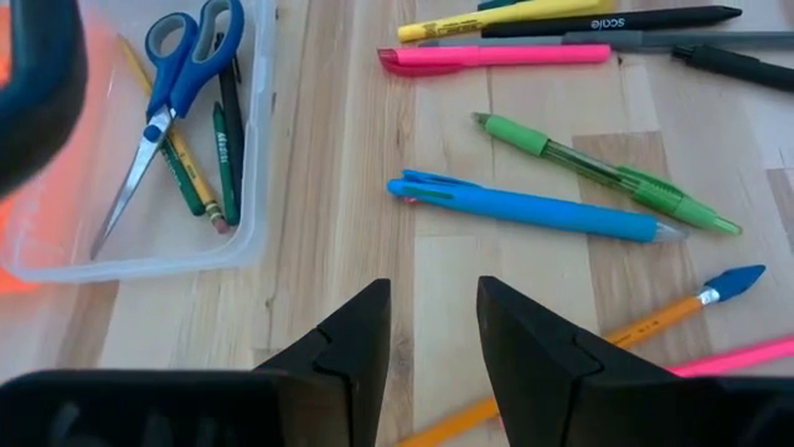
If the blue cap seen at (x=735, y=283) were slid sideways to the farther side edge of the photo, which edge would it reach, left or right?
A. left B. right
Answer:
A
Suppose the blue cap seen at (x=735, y=283) is moved to where the yellow marker seen at (x=498, y=19) now sits. Which way does it go in the image, right or left?
A. left B. right
Answer:
A
If the robot's rightward approach in the camera view was meant to end in line with the green pen seen at (x=609, y=176), which error did it make, overshot or stopped short?
A. stopped short B. overshot
Answer:
A
